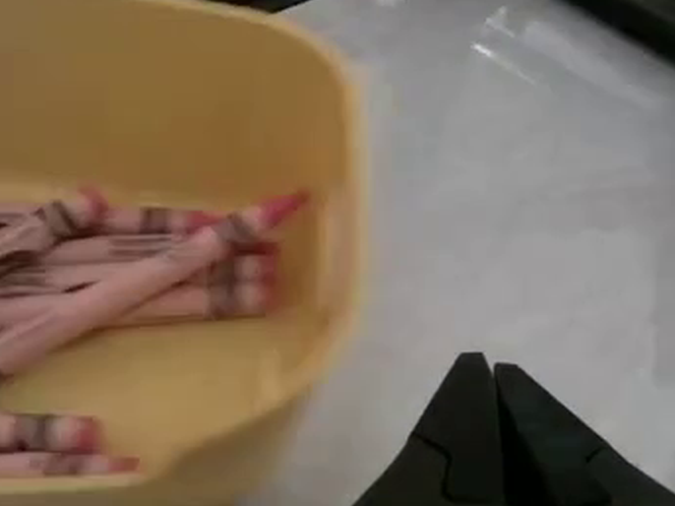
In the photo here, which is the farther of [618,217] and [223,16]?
[618,217]

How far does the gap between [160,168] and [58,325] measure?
0.051 meters

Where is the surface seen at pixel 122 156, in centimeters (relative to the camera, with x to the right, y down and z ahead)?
(-5.5, -2.5, 17.6)

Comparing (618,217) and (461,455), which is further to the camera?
(618,217)

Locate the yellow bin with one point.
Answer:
(52, 292)

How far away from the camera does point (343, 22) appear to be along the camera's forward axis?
280mm

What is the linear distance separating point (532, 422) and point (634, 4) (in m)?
0.278

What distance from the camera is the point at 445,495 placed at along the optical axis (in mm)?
59

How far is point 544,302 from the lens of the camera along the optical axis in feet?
0.619

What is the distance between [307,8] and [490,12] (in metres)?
0.090

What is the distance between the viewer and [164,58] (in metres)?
0.159

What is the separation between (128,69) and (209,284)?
0.054 metres

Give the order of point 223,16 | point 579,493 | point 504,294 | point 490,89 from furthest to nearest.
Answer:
point 490,89, point 504,294, point 223,16, point 579,493

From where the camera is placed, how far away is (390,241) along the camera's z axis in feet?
0.654

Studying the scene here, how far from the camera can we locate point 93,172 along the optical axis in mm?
179

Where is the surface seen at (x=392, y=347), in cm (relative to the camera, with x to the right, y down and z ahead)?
(1.5, 2.6, 17.2)

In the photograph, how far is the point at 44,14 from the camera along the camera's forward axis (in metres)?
0.152

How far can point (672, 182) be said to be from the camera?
0.773 ft
